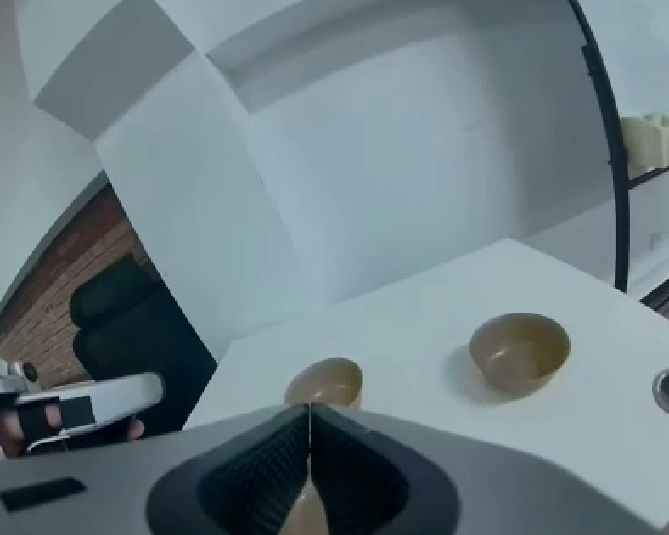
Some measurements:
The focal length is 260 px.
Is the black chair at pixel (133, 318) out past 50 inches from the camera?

no

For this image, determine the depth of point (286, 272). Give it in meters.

Roughly 0.617 meters from the viewpoint.

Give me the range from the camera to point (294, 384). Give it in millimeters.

Close to 345 millimeters.

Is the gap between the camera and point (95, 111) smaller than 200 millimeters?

no

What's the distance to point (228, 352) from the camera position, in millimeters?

Approximately 614 millimeters.

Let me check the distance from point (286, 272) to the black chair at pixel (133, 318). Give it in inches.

Close to 23.0 inches.

